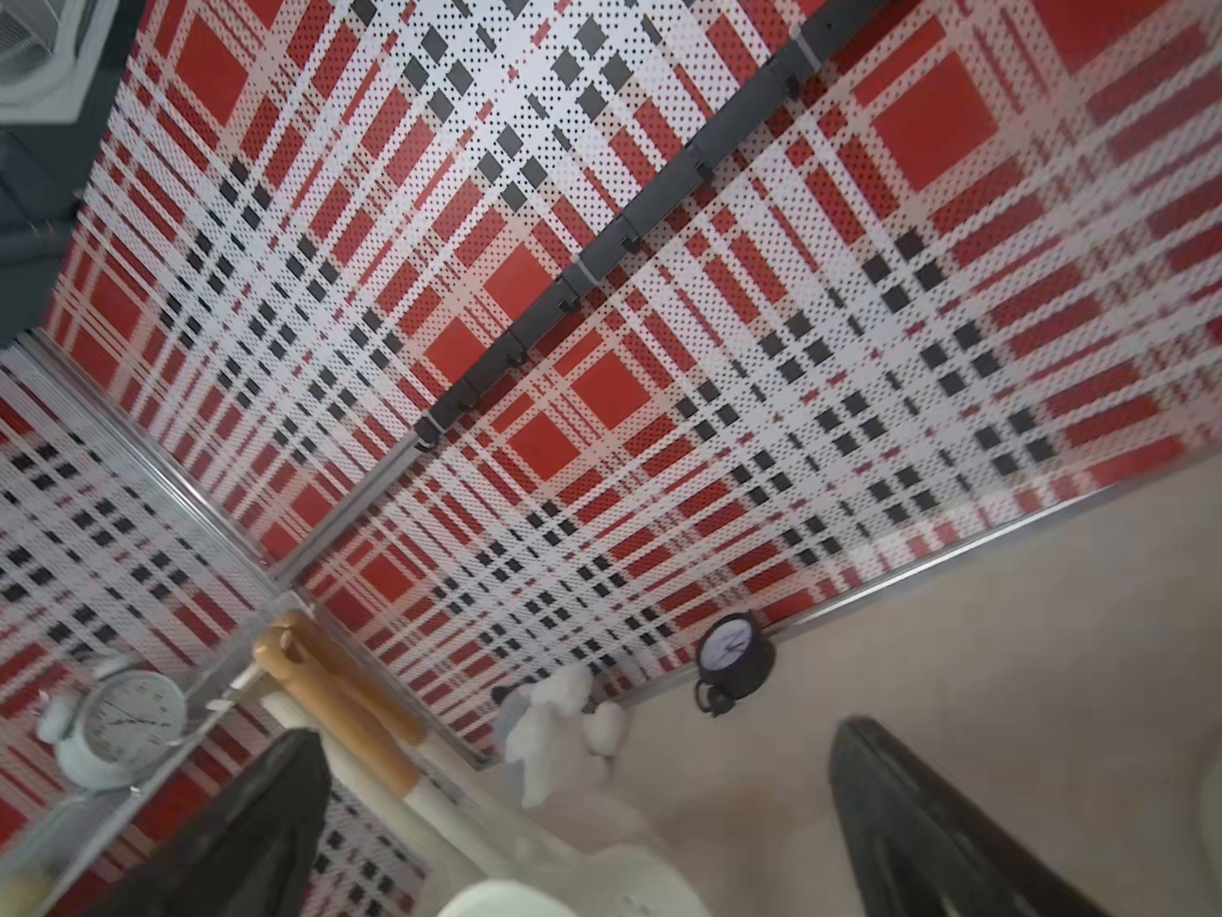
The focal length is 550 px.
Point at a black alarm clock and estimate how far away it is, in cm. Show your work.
Pixel: (734, 649)
Opposite edges: (704, 635), (749, 693)
Size in pixels = sqrt((749 - 704)**2 + (693 - 635)**2) = 73 px
True size ~ 8.2 cm
Distance from the camera = focal length * true size / size in pixels = 550 * 8.2 / 73 = 61.8 cm
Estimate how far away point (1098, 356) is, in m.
0.488
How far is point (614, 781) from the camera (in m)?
0.678
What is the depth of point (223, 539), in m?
0.888
